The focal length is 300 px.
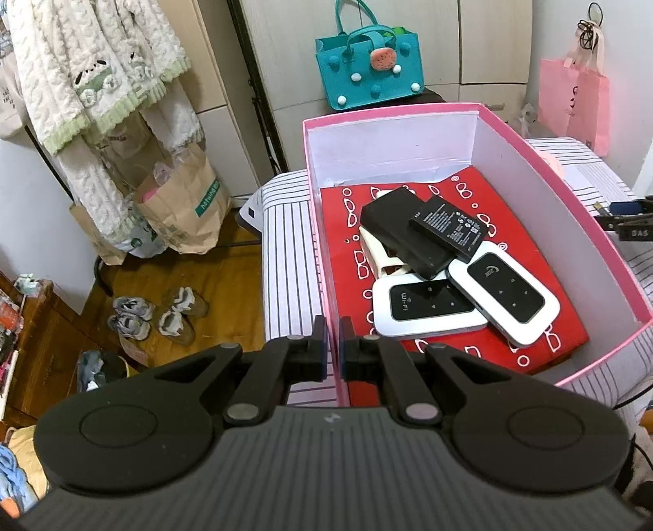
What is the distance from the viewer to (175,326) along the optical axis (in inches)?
40.44

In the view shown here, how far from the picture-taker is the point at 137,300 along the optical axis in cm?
111.8

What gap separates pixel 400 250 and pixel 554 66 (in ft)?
3.421

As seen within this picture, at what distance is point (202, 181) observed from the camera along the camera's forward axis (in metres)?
1.041

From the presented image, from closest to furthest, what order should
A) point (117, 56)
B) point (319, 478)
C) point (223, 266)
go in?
point (319, 478) < point (117, 56) < point (223, 266)

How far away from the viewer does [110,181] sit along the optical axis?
27.29 inches

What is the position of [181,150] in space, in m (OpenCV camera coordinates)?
(-0.552, -0.376, 1.002)

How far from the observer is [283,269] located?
0.316 meters

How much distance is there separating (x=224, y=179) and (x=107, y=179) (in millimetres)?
662

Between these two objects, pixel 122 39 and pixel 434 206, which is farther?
pixel 122 39

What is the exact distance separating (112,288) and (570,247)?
1.704m

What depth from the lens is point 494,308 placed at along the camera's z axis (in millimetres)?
212

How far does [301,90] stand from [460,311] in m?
0.963

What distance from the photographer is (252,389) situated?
0.222 feet

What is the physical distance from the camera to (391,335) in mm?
228

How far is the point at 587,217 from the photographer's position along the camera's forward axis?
0.579ft

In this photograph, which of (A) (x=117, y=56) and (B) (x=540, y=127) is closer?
(A) (x=117, y=56)

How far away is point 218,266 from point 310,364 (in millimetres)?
1256

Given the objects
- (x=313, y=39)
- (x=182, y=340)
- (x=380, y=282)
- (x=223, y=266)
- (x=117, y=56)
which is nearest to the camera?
(x=380, y=282)

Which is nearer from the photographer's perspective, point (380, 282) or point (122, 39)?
point (380, 282)

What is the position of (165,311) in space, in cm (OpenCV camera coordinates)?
(-65.3, 23.4, 107.5)

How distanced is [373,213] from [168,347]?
42.94 inches

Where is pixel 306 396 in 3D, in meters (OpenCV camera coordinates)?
(-0.018, 0.112, 0.218)
